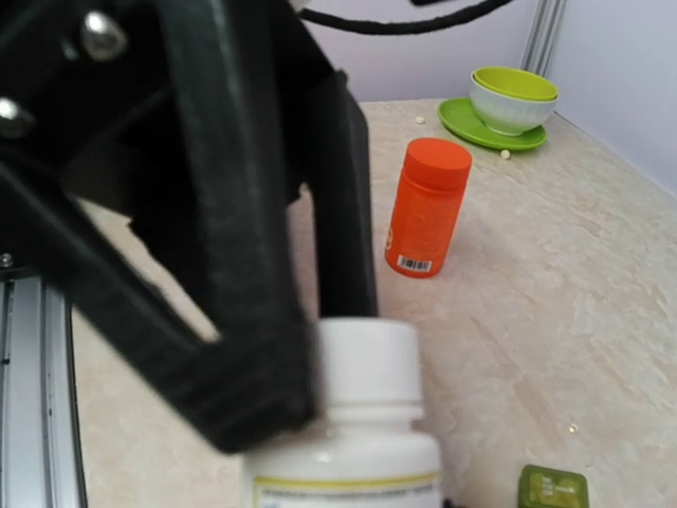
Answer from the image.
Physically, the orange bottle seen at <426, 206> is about 11.6 cm in length.
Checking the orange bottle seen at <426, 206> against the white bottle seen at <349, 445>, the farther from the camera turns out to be the orange bottle.
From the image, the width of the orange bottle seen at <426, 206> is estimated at 5.0 cm.
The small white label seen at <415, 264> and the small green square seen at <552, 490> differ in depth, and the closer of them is the small green square.
